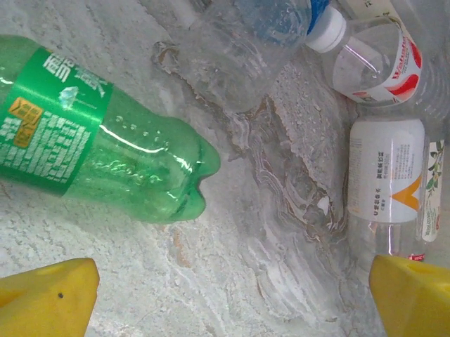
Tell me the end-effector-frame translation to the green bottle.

left by 0.053 meters, up by 0.035 meters, forward by 0.040 meters

